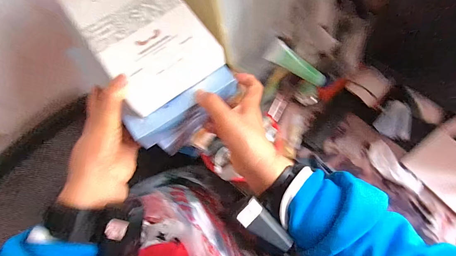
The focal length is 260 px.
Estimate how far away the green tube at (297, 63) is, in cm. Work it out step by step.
Opposite edges: (268, 47), (326, 83)
Physical size ≈ 14.3 cm
Apparent size = √((326 - 268)² + (83 - 47)²) = 68 px
Distance from the camera = focal length × physical size / apparent size = 260 × 14.3 / 68 = 54.7 cm
